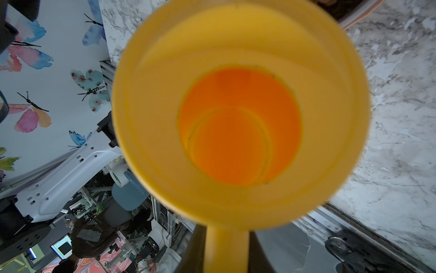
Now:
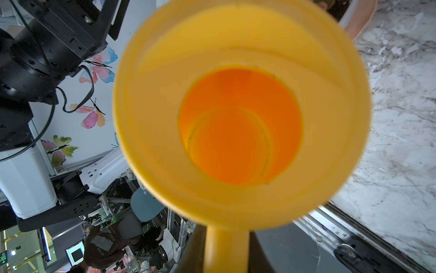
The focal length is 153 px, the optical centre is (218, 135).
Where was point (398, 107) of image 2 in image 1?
[416, 101]
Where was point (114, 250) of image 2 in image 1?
[104, 238]
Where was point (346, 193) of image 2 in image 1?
[342, 190]
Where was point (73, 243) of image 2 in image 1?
[57, 238]
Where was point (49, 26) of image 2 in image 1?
out of view
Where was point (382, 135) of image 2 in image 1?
[390, 132]
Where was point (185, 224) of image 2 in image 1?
[172, 216]
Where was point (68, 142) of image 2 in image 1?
[3, 153]
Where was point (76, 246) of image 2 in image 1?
[62, 241]
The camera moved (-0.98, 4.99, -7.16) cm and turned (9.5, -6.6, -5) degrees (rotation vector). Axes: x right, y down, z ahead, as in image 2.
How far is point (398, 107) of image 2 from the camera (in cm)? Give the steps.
In image 1: (416, 101)
Lens distortion: small
With the camera's turn undone = (416, 101) rotated by (-9.5, 6.6, 5) degrees = (469, 144)
Disparity in x = 469 - 398 = 71 px
Pixels from centre = 469 - 218 = 251 px
Depth = (focal length * move right - pixels from centre * move ahead) / disparity = (153 * (-0.98) - 251 * (-7.16)) / 71 = (-149.94 - (-1797.16)) / 71 = 1647.22 / 71 = 23.2 cm
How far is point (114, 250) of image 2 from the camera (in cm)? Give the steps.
In image 1: (104, 238)
Lens distortion: small, but non-square pixels can throw off triangulation
Estimated depth ~ 198.8 cm
